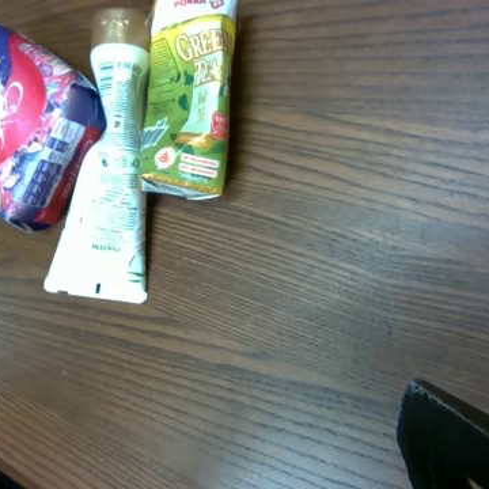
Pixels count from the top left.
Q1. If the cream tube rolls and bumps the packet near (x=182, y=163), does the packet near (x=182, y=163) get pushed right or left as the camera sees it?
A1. right

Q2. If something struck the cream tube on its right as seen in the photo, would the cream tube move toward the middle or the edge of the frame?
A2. the edge

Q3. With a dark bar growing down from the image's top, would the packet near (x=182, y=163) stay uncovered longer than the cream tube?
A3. no

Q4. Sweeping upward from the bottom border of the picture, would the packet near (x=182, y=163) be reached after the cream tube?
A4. yes

